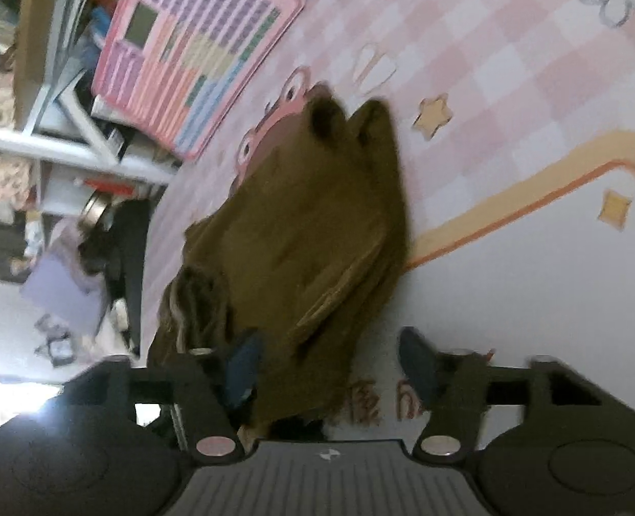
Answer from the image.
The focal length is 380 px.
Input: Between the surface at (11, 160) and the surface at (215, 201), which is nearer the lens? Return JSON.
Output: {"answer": "surface at (215, 201)"}
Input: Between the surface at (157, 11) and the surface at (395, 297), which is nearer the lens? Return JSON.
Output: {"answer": "surface at (395, 297)"}
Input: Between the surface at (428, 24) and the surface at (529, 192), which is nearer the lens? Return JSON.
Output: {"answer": "surface at (529, 192)"}
